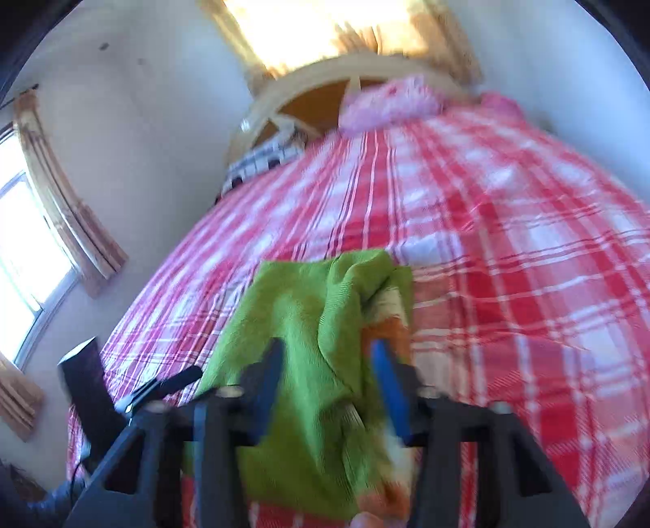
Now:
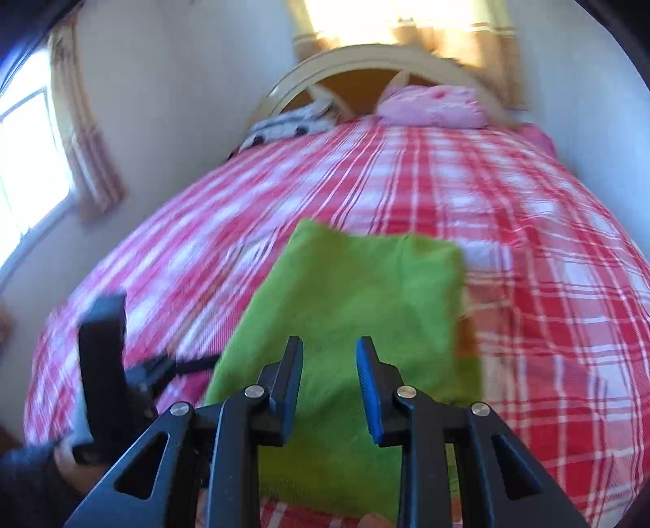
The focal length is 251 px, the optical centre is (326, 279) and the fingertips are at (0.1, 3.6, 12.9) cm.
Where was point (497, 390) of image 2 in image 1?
[449, 386]
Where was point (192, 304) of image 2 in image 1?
[189, 353]
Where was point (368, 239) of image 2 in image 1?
[315, 267]
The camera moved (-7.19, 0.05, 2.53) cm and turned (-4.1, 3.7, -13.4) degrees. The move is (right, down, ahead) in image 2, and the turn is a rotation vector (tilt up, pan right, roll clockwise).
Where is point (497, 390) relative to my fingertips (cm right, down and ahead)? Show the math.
Same point in image 1: (449, 386)
Lens distortion: too large to triangulate
Depth by eye ≈ 14.7 cm
Right of the camera ≈ 13.3 cm
Down from the camera ≈ 8.6 cm
From the fingertips = (right, down, depth) − fingertips = (13.3, 8.6, 14.7) − (0.1, 3.6, 12.9) = (13.2, 5.0, 1.8) cm
Would closing now pinch that exact spot? no
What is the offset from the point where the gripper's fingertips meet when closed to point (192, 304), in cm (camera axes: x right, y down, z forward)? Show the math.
Same point in image 1: (189, 353)
Lens distortion: too large to triangulate
Depth by eye ≈ 31.8 cm
Right of the camera ≈ -19.1 cm
Down from the camera ≈ 3.5 cm
From the fingertips = (right, down, depth) − fingertips = (-19.1, 3.5, 31.8) − (0.1, 3.6, 12.9) = (-19.2, -0.1, 18.9) cm
Would closing now pinch that exact spot? no
